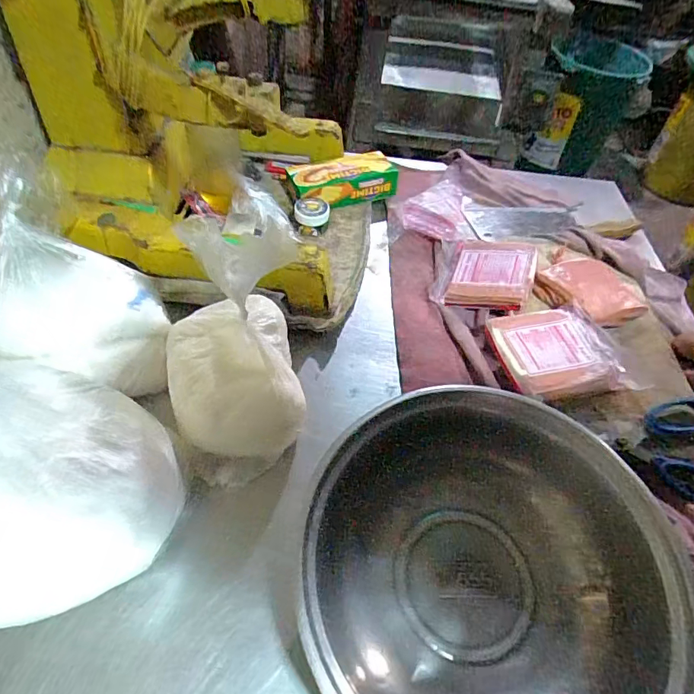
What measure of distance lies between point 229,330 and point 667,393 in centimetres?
46.1

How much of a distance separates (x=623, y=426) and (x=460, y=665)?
0.281m

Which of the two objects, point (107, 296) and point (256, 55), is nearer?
point (107, 296)

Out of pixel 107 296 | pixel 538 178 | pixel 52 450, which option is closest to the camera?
pixel 52 450

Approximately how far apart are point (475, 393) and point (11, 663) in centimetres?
41.2

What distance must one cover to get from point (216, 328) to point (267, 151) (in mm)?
429

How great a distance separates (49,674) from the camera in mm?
335

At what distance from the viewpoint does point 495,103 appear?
1.569m

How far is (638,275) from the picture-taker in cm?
63.1

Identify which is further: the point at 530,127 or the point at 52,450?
the point at 530,127

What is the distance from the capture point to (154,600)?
0.368m

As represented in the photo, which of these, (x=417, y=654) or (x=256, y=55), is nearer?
(x=417, y=654)

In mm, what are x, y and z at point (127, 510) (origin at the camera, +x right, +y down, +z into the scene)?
(-148, 111, 311)

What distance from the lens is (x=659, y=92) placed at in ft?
6.806

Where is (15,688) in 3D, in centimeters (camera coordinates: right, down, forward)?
(-23.6, 24.3, 32.8)

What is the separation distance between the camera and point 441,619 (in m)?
0.379

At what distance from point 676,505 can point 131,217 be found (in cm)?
64.3

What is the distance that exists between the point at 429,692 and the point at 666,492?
0.289 m

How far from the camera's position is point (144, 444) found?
0.345m

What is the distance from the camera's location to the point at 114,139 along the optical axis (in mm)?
531

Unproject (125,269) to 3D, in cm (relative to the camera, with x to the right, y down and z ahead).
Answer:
(-22.7, -7.9, 47.2)

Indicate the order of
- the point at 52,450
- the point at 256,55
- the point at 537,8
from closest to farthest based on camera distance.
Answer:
the point at 52,450 → the point at 256,55 → the point at 537,8

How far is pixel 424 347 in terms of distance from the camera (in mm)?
559
